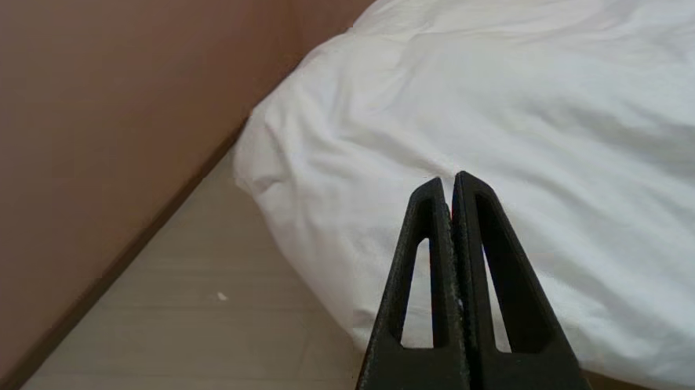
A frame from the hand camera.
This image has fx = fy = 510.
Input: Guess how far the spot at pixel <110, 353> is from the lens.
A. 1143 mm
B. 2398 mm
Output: A
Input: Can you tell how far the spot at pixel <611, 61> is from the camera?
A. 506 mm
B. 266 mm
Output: A
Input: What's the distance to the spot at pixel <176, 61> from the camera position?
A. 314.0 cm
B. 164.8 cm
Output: B
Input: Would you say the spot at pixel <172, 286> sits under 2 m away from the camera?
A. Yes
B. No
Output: A
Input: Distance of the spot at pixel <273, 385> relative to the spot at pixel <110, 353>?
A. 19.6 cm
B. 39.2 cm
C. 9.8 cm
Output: B
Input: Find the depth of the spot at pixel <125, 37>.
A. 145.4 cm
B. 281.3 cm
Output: A
